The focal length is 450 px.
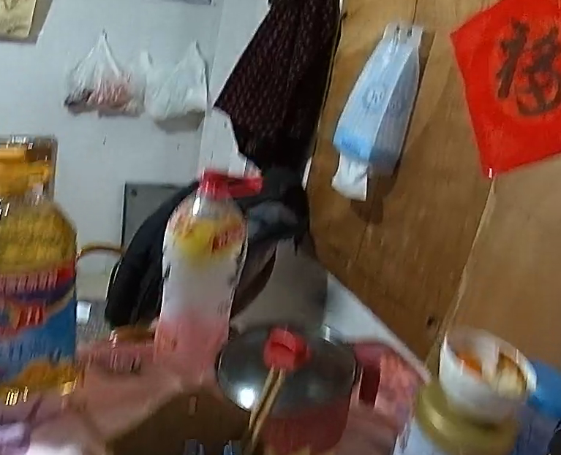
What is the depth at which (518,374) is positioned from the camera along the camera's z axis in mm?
395

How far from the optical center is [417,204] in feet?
3.076

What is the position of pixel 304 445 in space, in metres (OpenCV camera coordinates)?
(0.033, 0.245, 0.472)

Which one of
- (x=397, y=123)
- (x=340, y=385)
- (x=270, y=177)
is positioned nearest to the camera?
(x=340, y=385)

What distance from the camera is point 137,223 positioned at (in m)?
2.498

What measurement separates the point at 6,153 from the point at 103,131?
6.692ft

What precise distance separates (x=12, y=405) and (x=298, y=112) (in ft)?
3.468

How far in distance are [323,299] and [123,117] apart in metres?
1.642

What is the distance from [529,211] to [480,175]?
0.419ft

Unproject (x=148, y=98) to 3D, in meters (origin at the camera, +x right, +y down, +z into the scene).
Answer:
(-0.674, -0.719, 2.295)

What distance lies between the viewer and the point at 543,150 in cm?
65.2

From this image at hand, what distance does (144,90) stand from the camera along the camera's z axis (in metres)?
2.274

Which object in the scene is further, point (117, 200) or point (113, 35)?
point (117, 200)

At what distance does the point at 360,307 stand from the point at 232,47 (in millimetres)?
1755

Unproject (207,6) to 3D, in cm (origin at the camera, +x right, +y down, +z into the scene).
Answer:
(-34.7, -125.7, 227.9)

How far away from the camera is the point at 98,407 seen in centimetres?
51.4

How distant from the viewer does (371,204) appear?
1.081 metres

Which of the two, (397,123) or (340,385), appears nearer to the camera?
(340,385)

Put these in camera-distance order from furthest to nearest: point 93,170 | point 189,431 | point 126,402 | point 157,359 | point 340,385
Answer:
point 93,170, point 157,359, point 126,402, point 340,385, point 189,431

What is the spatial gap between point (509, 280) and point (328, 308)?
594 millimetres

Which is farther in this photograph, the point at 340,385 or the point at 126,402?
the point at 126,402

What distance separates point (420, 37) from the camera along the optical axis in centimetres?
90.1

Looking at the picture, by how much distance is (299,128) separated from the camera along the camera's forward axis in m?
1.296
